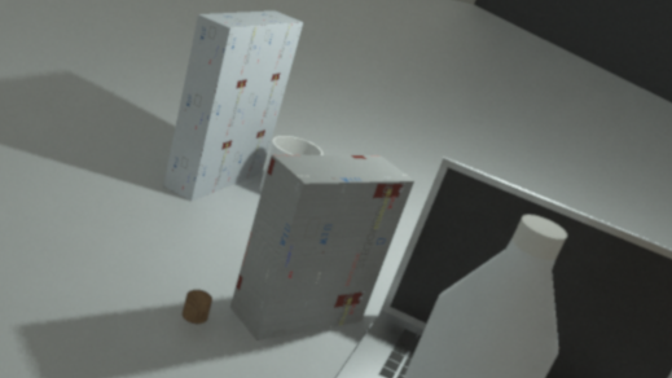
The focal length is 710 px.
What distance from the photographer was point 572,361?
83.4 cm

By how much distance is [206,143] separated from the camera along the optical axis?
1.004 meters

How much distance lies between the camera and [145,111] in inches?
51.15

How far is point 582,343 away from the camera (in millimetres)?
828

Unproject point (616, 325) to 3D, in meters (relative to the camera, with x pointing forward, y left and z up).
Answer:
(0.815, -0.321, -0.156)

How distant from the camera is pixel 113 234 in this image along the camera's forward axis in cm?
89.2

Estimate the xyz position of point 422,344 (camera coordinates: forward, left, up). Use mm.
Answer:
(497, -61, -109)

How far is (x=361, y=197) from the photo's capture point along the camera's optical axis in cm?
76.5

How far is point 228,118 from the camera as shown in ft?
3.379

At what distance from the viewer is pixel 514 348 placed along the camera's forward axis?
0.453 m

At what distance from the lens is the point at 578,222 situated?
0.814m
